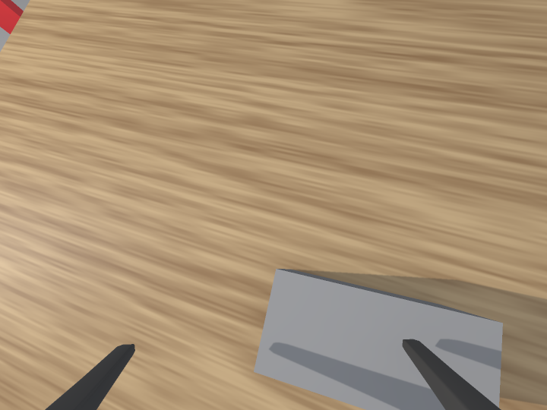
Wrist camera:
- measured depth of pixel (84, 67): 27 centimeters
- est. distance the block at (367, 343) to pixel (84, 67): 35 centimeters
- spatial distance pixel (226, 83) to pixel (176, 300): 19 centimeters
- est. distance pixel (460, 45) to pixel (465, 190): 12 centimeters
